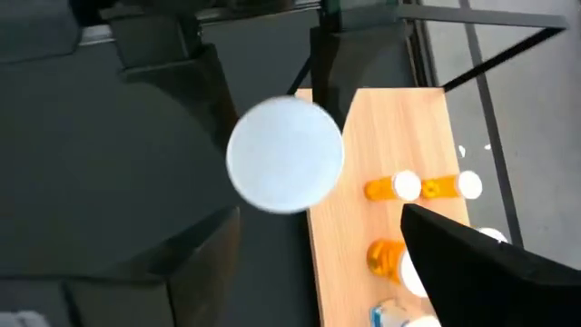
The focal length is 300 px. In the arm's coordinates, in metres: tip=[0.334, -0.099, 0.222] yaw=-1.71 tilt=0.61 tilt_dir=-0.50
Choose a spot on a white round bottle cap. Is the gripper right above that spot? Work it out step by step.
White round bottle cap: pixel (285, 143)
Spot straight below the gripper: (314, 215)
Offset right in the picture ≈ -0.014 m
Offset up in the picture ≈ 0.025 m
Picture right, in the arm's axes = (cos(yaw), sin(yaw)) = (cos(-1.71), sin(-1.71)) = (-0.139, -0.990)
Picture up, in the arm's axes = (-sin(yaw), cos(yaw)) = (0.990, -0.139)
Move = offset right * picture right + offset up * picture up = -0.014 * (-0.139, -0.990) + 0.025 * (0.990, -0.139) = (0.027, 0.010) m
Target = tip + move = (0.334, -0.099) + (0.027, 0.010) = (0.361, -0.089) m
Distance to move = sqrt(0.027^2 + 0.010^2) = 0.029 m
Lined up (within 0.02 m)? 0.029 >= 0.02, so no
